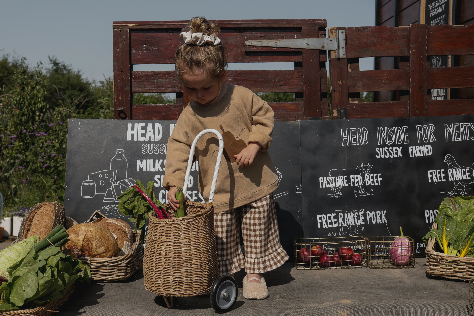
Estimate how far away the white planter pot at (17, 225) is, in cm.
539.1
